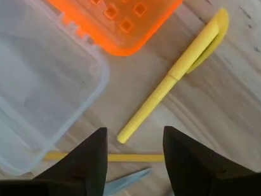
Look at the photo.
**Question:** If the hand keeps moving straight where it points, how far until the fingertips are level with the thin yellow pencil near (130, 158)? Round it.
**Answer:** It's 7 centimeters.

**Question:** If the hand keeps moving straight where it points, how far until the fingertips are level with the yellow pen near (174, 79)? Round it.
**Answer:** It's 7 centimeters.

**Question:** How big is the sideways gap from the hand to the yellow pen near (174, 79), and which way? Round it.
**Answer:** Looks like 4 centimeters to the right.

